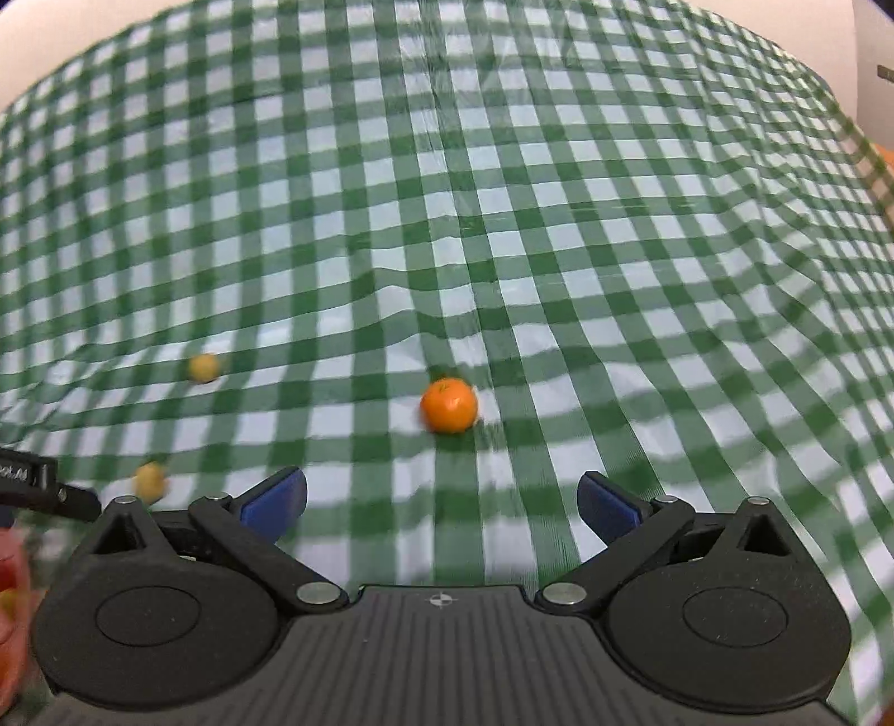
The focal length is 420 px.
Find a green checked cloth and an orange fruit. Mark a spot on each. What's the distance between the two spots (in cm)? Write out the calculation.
Green checked cloth: at (622, 218), depth ~ 39.2 cm
Orange fruit: at (448, 404), depth ~ 27.2 cm
Gap across the image ~ 26.2 cm
Depth gap = 39.2 - 27.2 = 12.0 cm
Distance = sqrt(gap across the image**2 + depth gap**2) = sqrt(26.2**2 + 12.0**2) = 28.8 cm
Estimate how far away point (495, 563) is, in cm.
19.7
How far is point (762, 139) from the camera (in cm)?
42.6
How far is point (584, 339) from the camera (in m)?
0.329
